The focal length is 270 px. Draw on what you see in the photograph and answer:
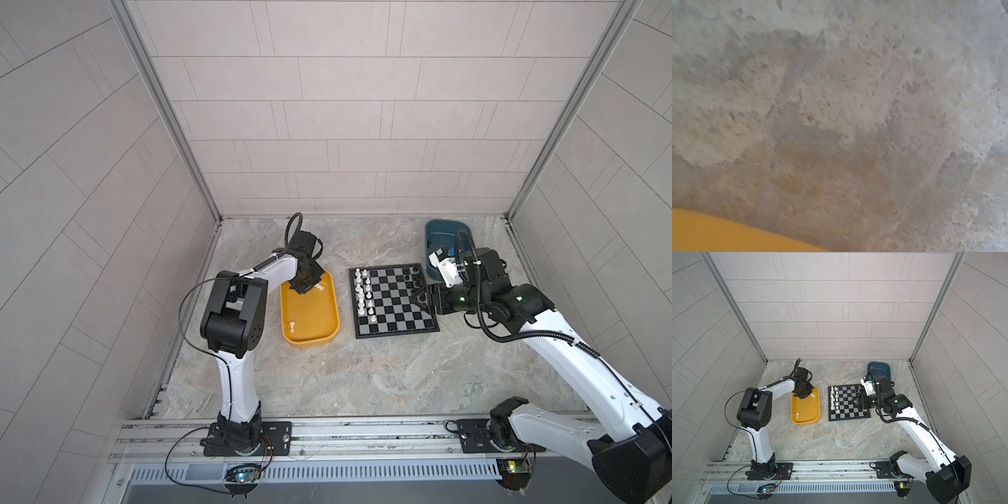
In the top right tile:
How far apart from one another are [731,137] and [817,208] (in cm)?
3.8

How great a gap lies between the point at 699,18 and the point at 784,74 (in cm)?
2.6

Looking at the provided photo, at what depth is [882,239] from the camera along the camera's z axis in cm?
10.9

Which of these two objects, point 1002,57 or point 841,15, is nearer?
point 841,15

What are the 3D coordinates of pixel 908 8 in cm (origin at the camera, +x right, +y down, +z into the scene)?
(2.4, -3.8, 10.1)

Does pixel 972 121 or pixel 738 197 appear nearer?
pixel 738 197

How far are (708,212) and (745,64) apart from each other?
1.82 inches

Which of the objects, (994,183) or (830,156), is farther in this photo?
(994,183)

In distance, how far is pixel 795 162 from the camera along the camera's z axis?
9.4cm

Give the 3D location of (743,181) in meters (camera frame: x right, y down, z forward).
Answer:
(-0.033, 0.018, 0.090)

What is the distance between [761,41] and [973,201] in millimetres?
109

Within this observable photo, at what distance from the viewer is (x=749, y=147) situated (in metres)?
0.09

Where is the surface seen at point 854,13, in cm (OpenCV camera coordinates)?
(0.5, -3.4, 9.5)

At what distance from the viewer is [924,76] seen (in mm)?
106

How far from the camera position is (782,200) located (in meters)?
0.09

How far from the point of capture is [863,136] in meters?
0.10

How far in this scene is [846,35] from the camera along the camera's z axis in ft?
0.31

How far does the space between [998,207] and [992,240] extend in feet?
0.06

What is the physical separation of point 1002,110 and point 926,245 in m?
0.07

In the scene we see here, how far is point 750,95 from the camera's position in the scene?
8.8cm

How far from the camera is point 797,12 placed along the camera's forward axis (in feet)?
0.29
